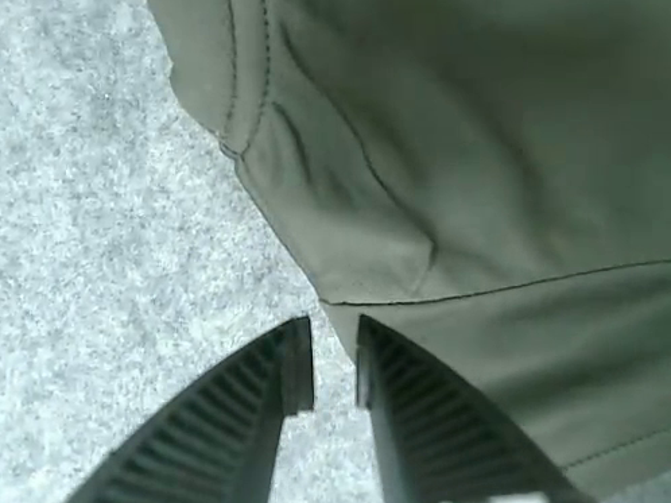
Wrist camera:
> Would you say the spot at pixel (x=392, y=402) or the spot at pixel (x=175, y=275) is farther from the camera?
The spot at pixel (x=175, y=275) is the more distant one.
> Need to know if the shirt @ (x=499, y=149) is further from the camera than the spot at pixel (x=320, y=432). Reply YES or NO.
NO
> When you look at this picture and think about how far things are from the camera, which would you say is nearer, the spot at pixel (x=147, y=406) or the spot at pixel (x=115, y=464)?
The spot at pixel (x=115, y=464) is nearer the lens.
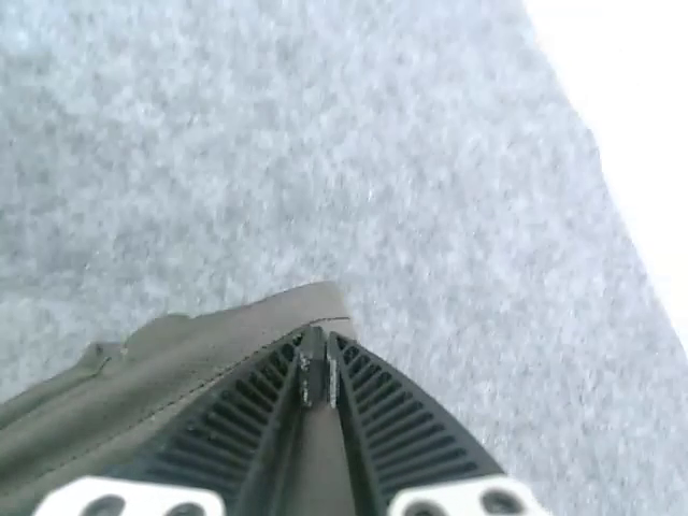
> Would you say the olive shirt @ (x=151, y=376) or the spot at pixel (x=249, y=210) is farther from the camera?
The spot at pixel (x=249, y=210) is the more distant one.
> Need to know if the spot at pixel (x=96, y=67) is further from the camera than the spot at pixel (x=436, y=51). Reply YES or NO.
NO
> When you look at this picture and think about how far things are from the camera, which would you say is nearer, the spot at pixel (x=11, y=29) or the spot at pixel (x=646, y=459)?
The spot at pixel (x=11, y=29) is nearer the lens.
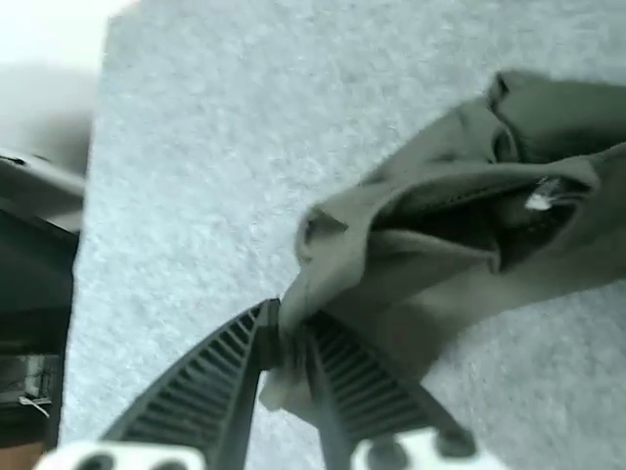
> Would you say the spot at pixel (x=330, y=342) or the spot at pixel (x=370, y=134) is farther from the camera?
The spot at pixel (x=370, y=134) is the more distant one.
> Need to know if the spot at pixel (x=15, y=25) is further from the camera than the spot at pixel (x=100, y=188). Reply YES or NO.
YES
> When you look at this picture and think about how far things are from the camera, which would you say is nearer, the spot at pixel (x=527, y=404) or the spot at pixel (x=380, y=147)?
The spot at pixel (x=527, y=404) is nearer the lens.
